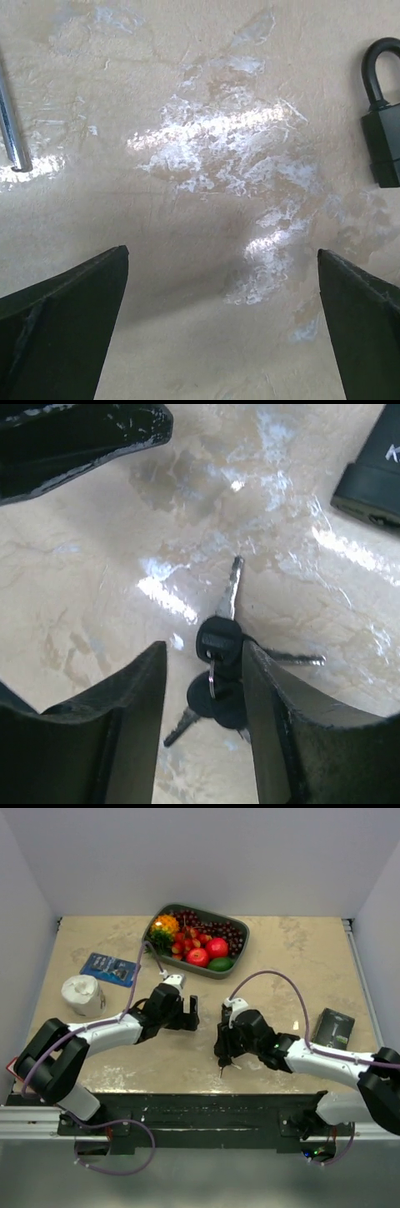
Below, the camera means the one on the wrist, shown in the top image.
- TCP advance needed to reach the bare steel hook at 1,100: 5.5 cm
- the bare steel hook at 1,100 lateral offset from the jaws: 10.2 cm left
